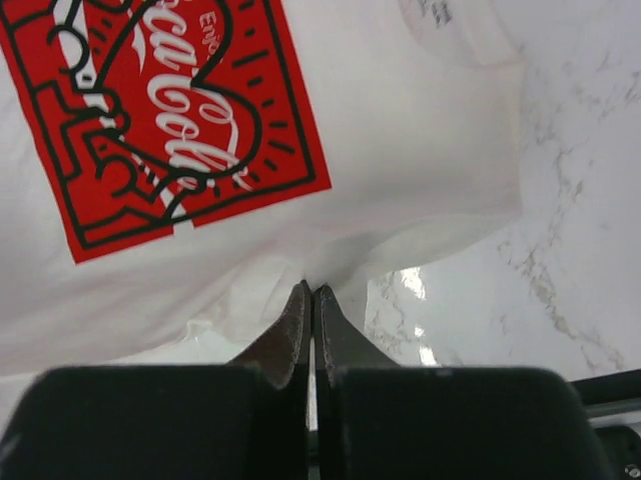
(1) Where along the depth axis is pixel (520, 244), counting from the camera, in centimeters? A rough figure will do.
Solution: 34
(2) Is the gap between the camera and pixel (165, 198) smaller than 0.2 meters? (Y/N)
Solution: N
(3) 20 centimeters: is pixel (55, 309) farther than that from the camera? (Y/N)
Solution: Y
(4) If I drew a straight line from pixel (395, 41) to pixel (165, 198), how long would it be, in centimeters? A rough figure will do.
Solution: 24
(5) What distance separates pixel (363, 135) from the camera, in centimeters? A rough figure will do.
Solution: 34
